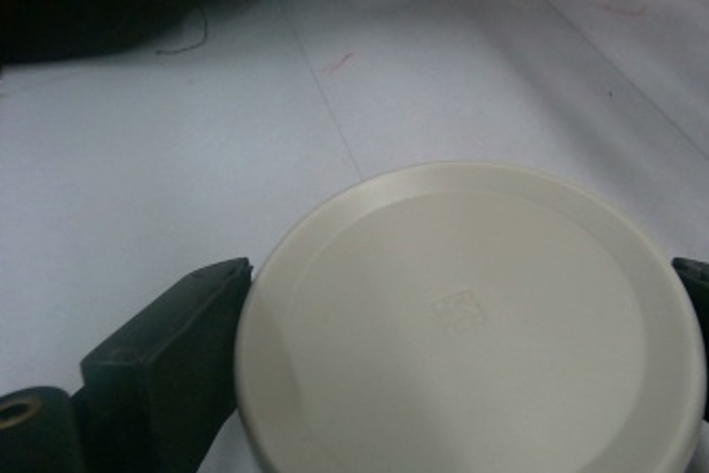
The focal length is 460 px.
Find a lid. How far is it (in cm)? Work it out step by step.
Location: (465, 349)
Edge pixels: (237, 334), (699, 334)
Size in pixels = 699 - 237 = 462 px
Physical size ≈ 7.6 cm
Depth = focal length × physical size / size in pixels = 460 × 7.6 / 462 = 7.6 cm
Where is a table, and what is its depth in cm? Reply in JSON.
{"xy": [127, 172], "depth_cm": 13.8}
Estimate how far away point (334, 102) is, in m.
0.149
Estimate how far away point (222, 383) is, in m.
0.077
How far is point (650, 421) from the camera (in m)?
0.067
